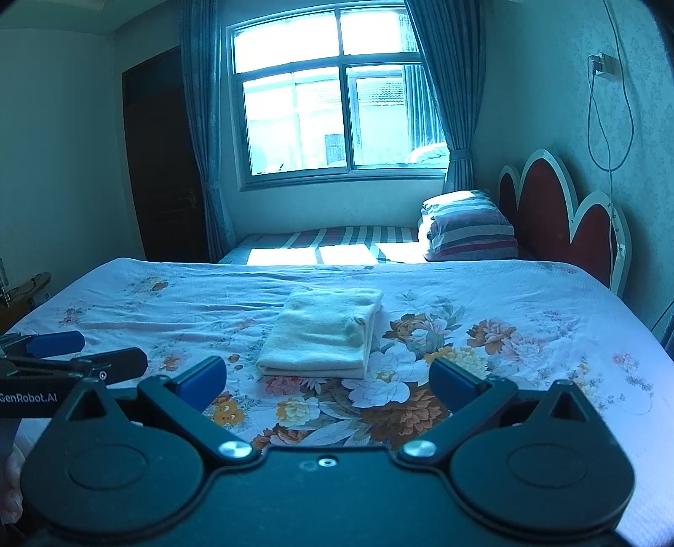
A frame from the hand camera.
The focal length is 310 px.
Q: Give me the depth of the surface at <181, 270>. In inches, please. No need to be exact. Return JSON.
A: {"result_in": 40}
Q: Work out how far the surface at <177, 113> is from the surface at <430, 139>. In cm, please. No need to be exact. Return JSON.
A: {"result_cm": 210}
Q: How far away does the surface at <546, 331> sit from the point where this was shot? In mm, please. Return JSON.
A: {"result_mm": 503}
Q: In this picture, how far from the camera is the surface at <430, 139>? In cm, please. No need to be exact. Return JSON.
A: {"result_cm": 213}
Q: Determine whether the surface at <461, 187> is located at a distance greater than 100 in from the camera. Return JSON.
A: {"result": false}
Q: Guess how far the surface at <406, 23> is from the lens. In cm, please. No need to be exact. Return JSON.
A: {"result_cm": 173}
